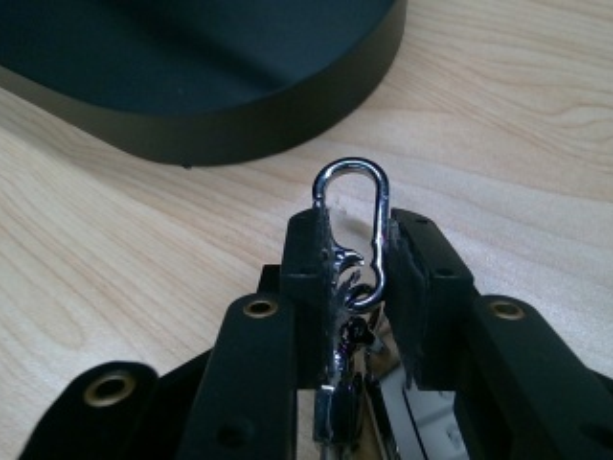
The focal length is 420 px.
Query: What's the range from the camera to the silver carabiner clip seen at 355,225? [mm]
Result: 127 millimetres
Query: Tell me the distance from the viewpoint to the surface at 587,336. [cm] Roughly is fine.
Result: 12 centimetres
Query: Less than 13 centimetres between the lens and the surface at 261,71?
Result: nope
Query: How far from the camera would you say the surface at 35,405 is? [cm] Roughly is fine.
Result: 13 centimetres
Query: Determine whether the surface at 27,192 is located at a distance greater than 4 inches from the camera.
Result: yep
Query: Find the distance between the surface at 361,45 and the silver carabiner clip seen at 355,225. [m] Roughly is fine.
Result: 0.06 metres
